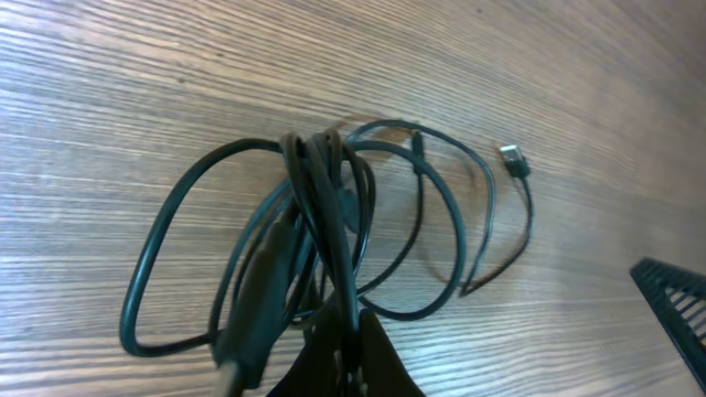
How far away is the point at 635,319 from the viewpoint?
0.443 metres

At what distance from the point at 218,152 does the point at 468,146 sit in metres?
0.168

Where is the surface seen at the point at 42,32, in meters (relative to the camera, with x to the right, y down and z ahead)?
(-0.120, -0.065, 0.137)

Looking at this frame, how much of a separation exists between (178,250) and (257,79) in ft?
0.306

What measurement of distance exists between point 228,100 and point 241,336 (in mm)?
129

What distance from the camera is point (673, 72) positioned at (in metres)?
0.377

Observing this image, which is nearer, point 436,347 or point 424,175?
point 424,175

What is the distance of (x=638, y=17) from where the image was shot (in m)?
0.327

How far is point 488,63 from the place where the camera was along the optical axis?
0.817 feet

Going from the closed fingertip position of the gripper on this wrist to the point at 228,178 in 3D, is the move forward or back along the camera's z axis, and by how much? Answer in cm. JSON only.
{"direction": "forward", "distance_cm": 8.5}

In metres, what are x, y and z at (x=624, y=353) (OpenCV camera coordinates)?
(0.342, 0.194, 0.446)

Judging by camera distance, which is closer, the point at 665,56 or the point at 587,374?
the point at 665,56

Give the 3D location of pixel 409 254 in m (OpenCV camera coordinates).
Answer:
(0.039, 0.037, 0.246)

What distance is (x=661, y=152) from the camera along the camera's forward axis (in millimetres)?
395

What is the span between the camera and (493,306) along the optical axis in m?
0.302

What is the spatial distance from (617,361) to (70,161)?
575 mm

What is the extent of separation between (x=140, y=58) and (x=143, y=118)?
0.083 ft

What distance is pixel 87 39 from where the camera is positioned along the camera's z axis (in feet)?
0.472

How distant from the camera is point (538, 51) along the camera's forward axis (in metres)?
0.272

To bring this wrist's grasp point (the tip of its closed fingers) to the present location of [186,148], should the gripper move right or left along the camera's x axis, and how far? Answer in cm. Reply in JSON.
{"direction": "left", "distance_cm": 7.8}

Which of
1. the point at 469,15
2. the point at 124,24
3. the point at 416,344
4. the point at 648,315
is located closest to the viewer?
the point at 124,24

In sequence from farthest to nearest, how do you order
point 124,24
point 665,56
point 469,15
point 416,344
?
point 665,56 → point 416,344 → point 469,15 → point 124,24

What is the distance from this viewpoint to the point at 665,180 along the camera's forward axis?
0.414m

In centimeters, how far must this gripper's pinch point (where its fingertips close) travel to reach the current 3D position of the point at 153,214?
12.0

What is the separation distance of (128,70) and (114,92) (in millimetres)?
11

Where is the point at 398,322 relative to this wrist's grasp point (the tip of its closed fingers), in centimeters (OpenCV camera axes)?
(3.3, 5.4, 15.8)

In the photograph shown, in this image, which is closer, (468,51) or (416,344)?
(468,51)
